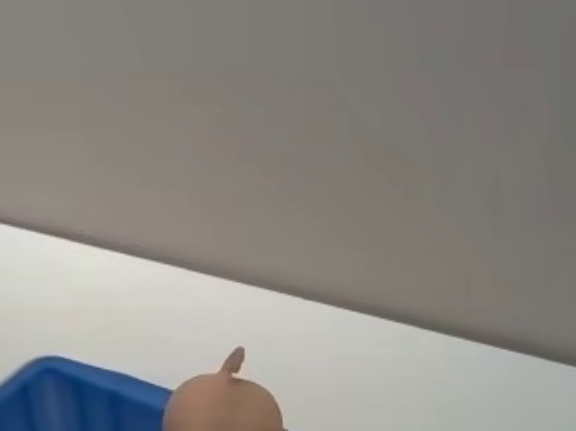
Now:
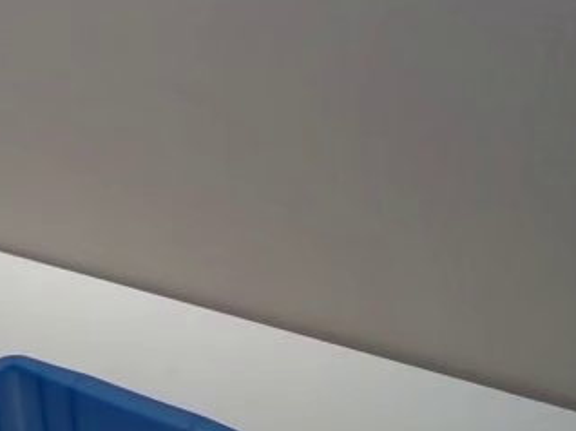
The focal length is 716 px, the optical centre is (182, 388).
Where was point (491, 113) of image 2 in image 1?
[546, 66]
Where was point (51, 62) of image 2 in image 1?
[51, 19]
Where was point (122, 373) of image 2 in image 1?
[150, 359]
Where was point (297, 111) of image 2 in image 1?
[328, 68]
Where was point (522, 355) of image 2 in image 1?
[570, 323]
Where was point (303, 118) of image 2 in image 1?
[334, 76]
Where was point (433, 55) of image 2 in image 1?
[482, 3]
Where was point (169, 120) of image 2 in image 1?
[184, 80]
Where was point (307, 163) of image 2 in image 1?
[338, 125]
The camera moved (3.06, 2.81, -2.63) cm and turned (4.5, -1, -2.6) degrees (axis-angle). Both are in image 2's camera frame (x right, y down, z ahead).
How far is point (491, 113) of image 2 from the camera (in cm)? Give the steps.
Same point in image 1: (546, 66)
Lens distortion: small
With the camera's turn undone = (546, 66) rotated by (-4.5, 1, 2.6) degrees = (563, 145)
Disparity in x = 563 - 491 = 72 px
Pixels from centre = 563 - 182 = 381 px
Depth = (focal length · move right - pixels from centre · move ahead) / disparity = (716 · 3.06 - 381 · (-2.63)) / 72 = (2190.96 - (-1002.03)) / 72 = 3192.99 / 72 = 44.3 cm
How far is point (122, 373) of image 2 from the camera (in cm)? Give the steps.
Same point in image 1: (150, 359)
Lens distortion: small
With the camera's turn undone = (150, 359) rotated by (-4.5, 1, 2.6) degrees = (163, 414)
Disparity in x = 163 - 122 = 41 px
Pixels from centre = 163 - 182 = -19 px
Depth = (focal length · move right - pixels from centre · move ahead) / disparity = (716 · 3.06 - (-19) · (-2.63)) / 41 = (2190.96 - 49.97) / 41 = 2140.99 / 41 = 52.2 cm
